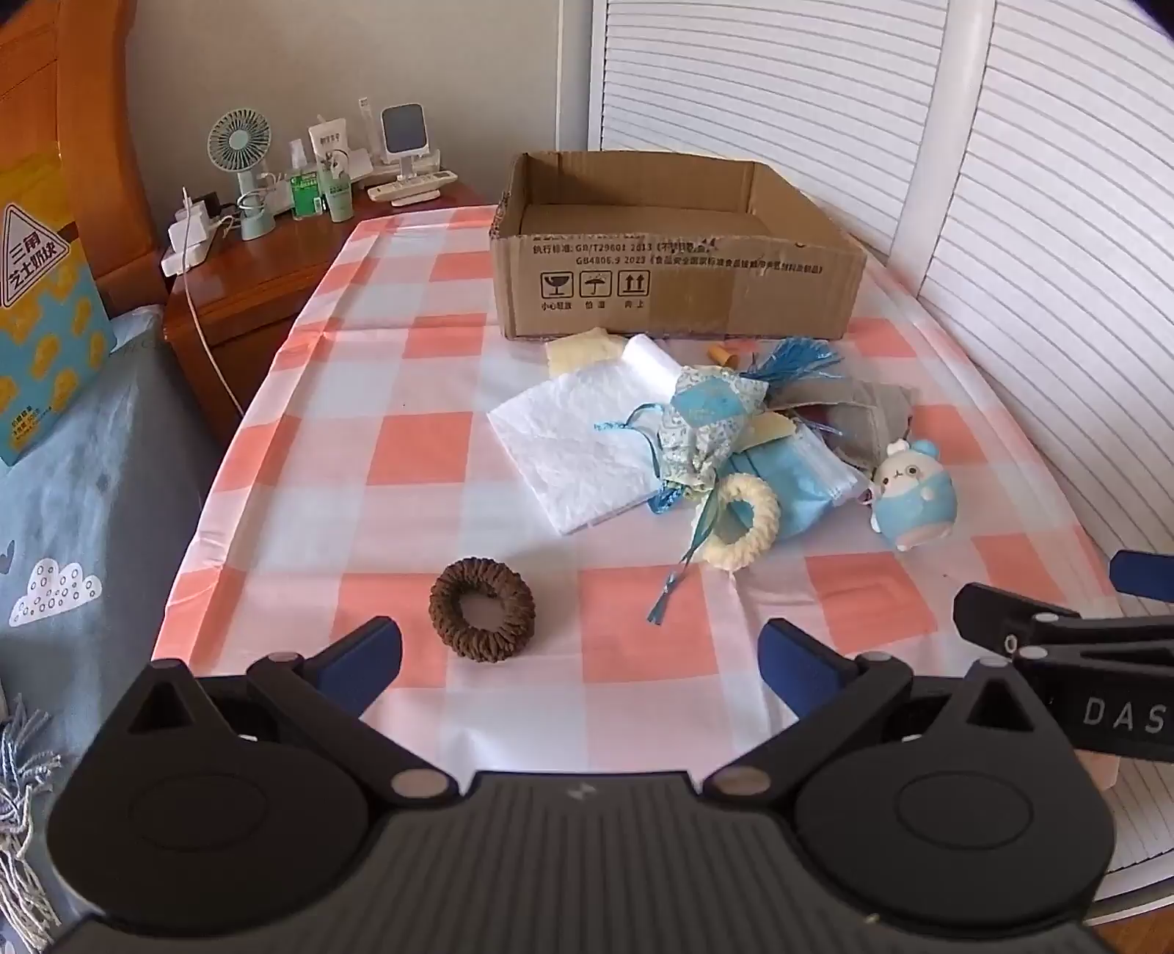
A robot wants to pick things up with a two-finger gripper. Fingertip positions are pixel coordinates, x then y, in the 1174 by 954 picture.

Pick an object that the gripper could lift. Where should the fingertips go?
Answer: [[412, 636], [555, 593]]

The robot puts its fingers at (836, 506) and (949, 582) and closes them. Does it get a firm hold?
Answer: No

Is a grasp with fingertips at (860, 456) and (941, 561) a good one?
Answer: Yes

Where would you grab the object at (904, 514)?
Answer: [[855, 470], [958, 548]]

